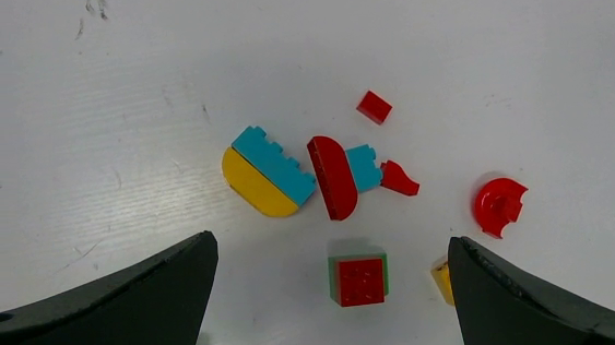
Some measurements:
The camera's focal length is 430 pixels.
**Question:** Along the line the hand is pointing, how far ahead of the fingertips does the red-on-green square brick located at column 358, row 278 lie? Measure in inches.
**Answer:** 2.5 inches

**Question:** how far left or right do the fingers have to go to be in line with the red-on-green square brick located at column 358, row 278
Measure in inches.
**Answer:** 0.5 inches right

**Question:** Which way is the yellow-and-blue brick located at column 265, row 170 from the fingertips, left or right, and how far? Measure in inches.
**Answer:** 2.1 inches left

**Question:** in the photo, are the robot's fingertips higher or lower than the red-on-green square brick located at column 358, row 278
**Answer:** higher

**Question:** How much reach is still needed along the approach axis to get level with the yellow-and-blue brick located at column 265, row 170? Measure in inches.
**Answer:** 4.6 inches

